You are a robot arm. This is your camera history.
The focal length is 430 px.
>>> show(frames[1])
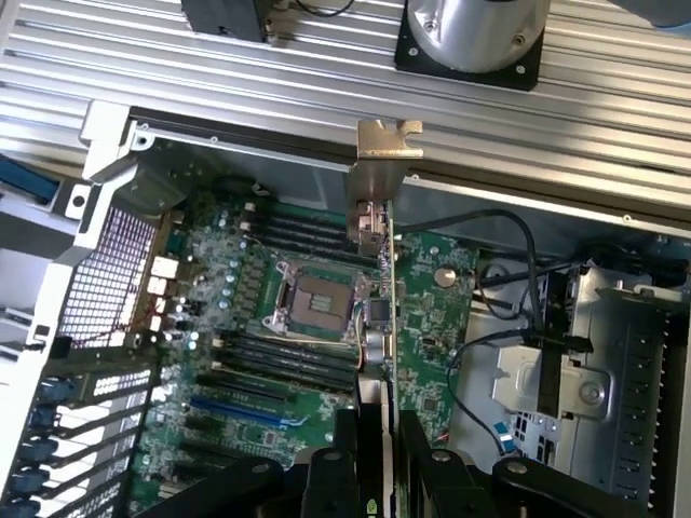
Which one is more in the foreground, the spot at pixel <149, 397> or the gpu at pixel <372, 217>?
The gpu at pixel <372, 217> is in front.
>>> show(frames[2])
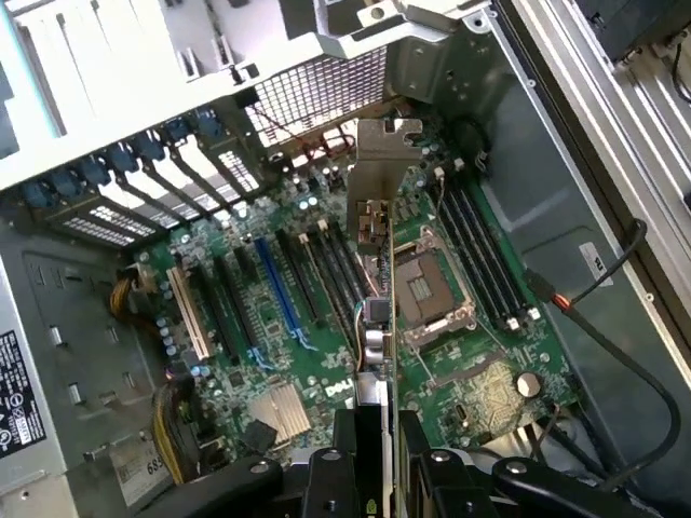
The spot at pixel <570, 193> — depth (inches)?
Roughly 10.1 in from the viewpoint.
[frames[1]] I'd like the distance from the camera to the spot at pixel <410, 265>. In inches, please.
Around 16.5 in.
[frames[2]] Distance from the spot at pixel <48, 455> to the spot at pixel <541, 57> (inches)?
They're about 14.2 in apart.
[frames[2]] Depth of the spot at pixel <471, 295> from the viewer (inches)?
14.9 in, roughly.
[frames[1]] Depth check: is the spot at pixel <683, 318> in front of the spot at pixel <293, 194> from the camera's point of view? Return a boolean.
true
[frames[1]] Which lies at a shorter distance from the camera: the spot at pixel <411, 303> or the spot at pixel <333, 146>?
The nearer one is the spot at pixel <333, 146>.
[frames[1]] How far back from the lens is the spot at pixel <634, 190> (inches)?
I'd say 17.2 in.
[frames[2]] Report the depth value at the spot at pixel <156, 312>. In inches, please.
Close to 15.2 in.
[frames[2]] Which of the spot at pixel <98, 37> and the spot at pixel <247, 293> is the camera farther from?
The spot at pixel <98, 37> is the more distant one.
